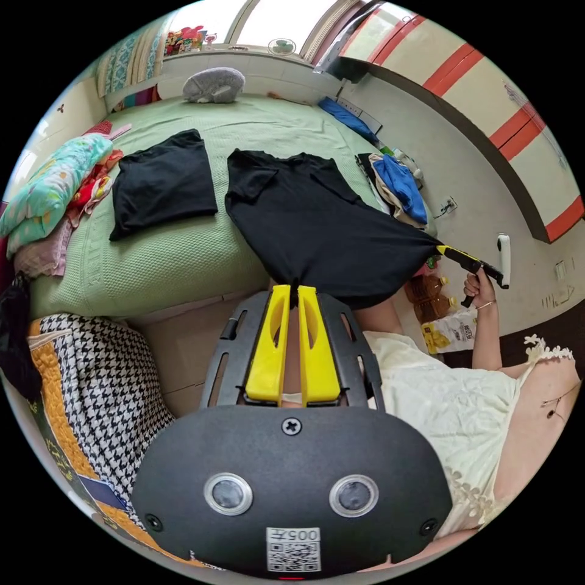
What's the z-distance of point [156, 302] from the camera?
15.8 inches
What's the difference between how far point [423, 317] is and how far point [203, 363] is from the camera?
25.4 inches
From the camera, how far is point [144, 276]?
13.7 inches
Tell me the distance between the camera and point [225, 256].
18.0 inches
Camera-to-point [412, 326] range?
56.6 inches
Estimate depth: point [443, 341].
49.9 inches
